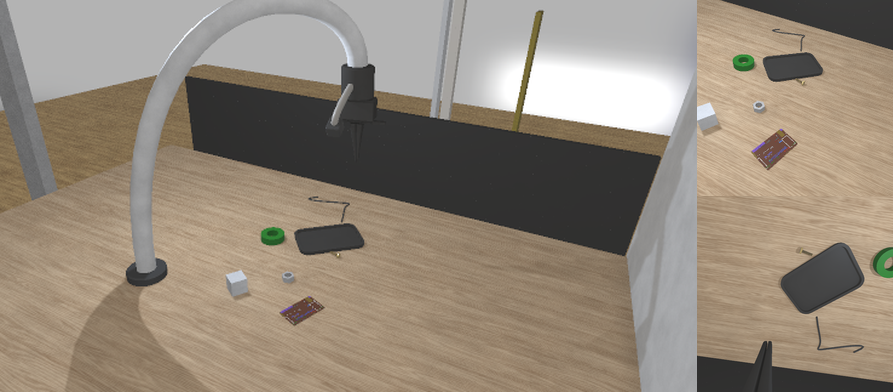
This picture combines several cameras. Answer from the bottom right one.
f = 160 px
The range from the camera to the bolt at <804, 252> is thirty-five centimetres.
Point <844, 305> sits forty-two centimetres from the camera.
Of the tray at <823, 278> and point <836, 389>, the one sitting further away is point <836, 389>.
From where the picture was taken, point <882, 205> is about thirty-one centimetres away.
The z-distance from the camera to point <879, 343> is forty-seven centimetres.
Ranking point <745, 257> and point <843, 317> by depth, the farther comes out as point <843, 317>.
